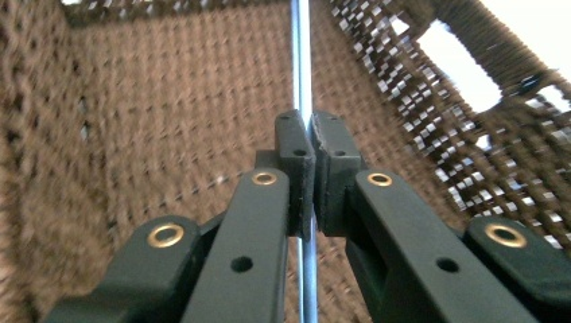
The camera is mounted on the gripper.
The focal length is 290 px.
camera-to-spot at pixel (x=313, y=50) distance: 29 centimetres
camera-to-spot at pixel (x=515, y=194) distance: 20 centimetres
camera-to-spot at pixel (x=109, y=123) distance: 20 centimetres
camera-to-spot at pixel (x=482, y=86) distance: 20 centimetres
